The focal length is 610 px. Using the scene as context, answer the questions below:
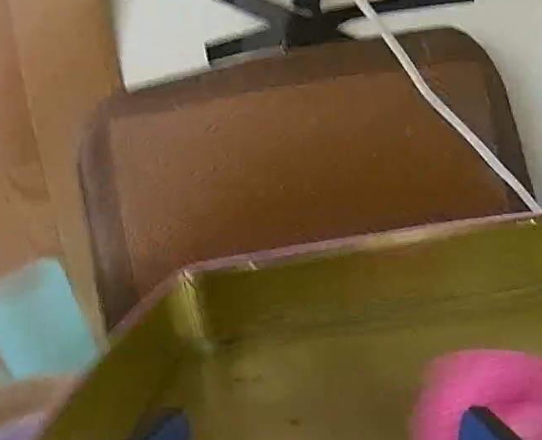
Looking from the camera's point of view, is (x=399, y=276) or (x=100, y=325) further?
(x=100, y=325)

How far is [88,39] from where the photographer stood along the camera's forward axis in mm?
534

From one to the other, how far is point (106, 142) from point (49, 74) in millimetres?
89

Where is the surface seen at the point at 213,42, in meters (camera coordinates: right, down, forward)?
(-0.053, -0.159, 0.543)

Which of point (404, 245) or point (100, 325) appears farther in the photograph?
point (100, 325)

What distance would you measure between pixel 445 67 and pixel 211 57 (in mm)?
210

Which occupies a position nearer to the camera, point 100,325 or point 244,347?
point 244,347

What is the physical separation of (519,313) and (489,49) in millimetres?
261

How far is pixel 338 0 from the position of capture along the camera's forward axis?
0.54 metres

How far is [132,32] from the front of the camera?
0.54 metres

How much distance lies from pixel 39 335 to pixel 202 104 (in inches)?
9.26

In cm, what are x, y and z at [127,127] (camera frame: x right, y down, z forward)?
(-12.5, -8.0, 52.7)

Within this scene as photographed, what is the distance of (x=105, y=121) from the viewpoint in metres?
0.53

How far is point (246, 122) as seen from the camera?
0.53 metres

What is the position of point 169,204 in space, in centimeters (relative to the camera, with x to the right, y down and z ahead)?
(-8.7, -1.4, 53.4)

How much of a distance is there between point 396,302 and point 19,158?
1.191 feet

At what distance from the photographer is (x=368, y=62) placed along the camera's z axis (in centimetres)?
53.0

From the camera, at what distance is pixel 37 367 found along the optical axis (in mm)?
486

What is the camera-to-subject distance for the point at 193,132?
0.53 m

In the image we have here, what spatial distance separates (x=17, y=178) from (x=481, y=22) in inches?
18.11

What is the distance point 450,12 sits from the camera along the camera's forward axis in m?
0.55
